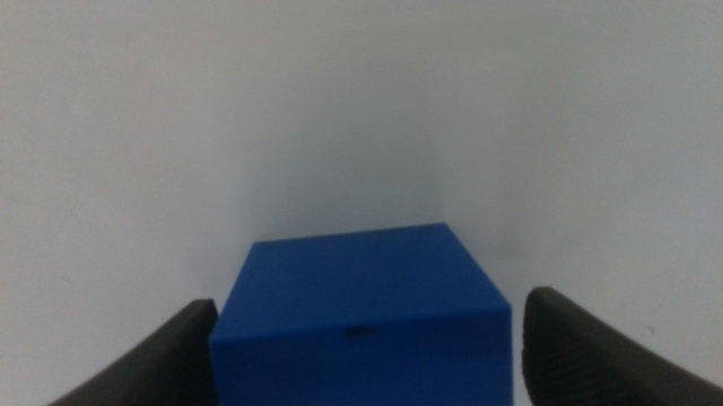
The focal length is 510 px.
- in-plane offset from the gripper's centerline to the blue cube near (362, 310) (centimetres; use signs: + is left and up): (+0.5, +1.7)
